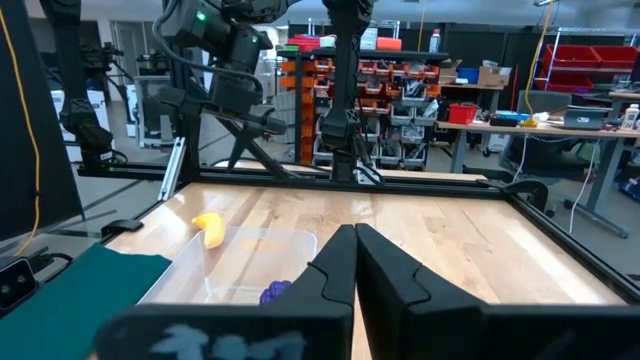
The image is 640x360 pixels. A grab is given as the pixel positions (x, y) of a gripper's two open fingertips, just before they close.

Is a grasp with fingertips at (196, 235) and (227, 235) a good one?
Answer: Yes

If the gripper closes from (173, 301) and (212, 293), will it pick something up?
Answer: No

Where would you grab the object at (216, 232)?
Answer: [[188, 238], [210, 247]]

